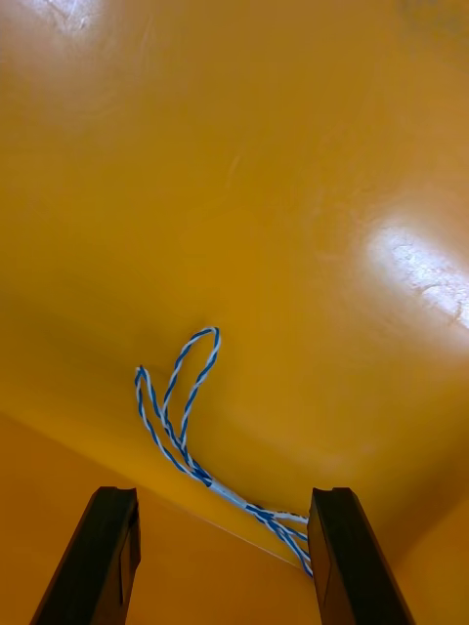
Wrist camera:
distance camera the spot at pixel (425, 546)
In mm, please. Return JSON. Answer: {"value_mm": 165}
distance camera the spot at pixel (218, 307)
In mm, please. Return JSON. Answer: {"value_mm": 147}
distance camera the spot at pixel (445, 145)
In mm, please. Return JSON. Answer: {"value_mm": 131}
distance camera the spot at pixel (222, 573)
In mm, please. Return JSON. Answer: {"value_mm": 160}
distance camera the spot at pixel (183, 579)
In mm, please. Return JSON. Answer: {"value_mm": 151}
distance camera the spot at pixel (338, 56)
In mm, please. Return JSON. Answer: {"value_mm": 124}
The spot at pixel (82, 429): more than 80 mm from the lens or not? Return JSON. Answer: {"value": true}
